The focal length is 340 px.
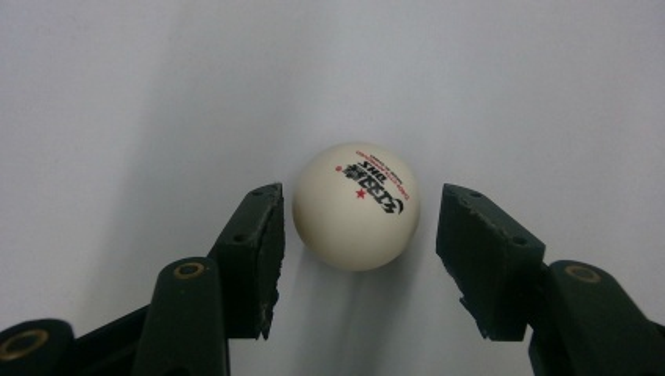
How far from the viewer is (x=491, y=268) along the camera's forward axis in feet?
0.238

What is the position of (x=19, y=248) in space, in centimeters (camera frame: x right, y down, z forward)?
(-14.0, 2.7, 15.1)

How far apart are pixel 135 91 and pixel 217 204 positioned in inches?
2.64

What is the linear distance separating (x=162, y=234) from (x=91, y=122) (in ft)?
0.208

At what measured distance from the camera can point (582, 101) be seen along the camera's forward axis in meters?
0.137

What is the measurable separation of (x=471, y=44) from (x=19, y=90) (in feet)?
0.687

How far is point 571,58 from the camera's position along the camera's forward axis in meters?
0.140

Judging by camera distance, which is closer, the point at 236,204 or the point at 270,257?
the point at 270,257

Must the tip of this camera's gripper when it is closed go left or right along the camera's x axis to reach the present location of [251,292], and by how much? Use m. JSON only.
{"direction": "left", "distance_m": 0.026}

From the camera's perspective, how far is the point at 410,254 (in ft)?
0.443

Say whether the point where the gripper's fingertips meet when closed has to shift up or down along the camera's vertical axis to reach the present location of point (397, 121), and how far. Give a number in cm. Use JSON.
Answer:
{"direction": "up", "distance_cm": 3.5}

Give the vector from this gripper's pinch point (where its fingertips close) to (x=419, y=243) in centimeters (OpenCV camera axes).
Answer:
(2.5, 1.5, 2.2)

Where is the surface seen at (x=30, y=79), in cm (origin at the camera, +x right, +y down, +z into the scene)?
(-14.4, -5.2, 16.2)

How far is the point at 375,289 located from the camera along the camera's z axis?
134 millimetres

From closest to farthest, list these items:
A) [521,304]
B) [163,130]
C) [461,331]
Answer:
[521,304]
[461,331]
[163,130]

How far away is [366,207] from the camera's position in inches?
3.29

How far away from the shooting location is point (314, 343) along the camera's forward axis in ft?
0.439

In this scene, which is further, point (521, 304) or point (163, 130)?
point (163, 130)

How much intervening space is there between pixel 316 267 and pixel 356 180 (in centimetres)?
6.4

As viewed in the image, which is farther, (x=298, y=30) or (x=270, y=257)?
(x=298, y=30)

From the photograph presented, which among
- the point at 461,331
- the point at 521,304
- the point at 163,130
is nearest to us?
the point at 521,304

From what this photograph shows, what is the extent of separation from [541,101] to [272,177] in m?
0.116

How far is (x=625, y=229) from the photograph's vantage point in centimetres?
12.9

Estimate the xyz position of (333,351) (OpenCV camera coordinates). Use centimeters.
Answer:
(0.0, 6.4, 13.3)

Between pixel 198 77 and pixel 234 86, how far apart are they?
1.8 cm

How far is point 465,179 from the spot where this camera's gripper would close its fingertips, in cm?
5.1

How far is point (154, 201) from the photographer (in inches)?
5.82
